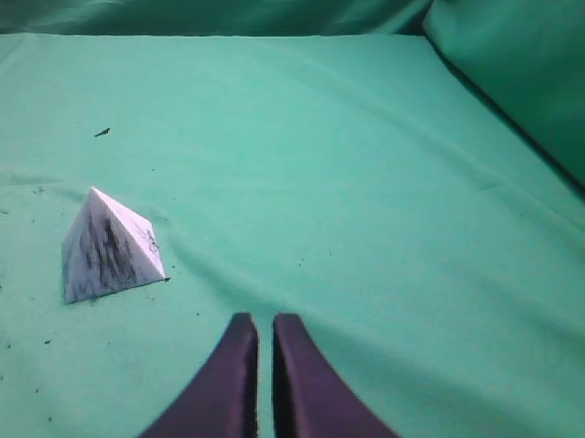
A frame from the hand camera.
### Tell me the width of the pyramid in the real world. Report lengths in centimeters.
roughly 5.9 centimeters

